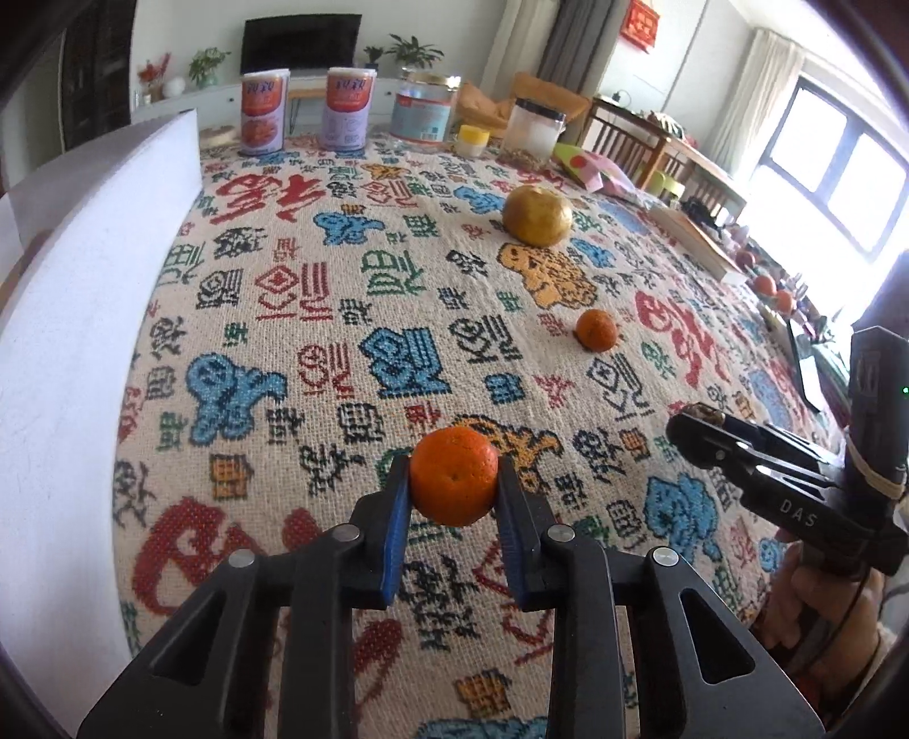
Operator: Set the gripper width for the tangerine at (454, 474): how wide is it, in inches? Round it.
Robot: About 1 inch
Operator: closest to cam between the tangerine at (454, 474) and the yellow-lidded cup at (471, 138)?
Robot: The tangerine
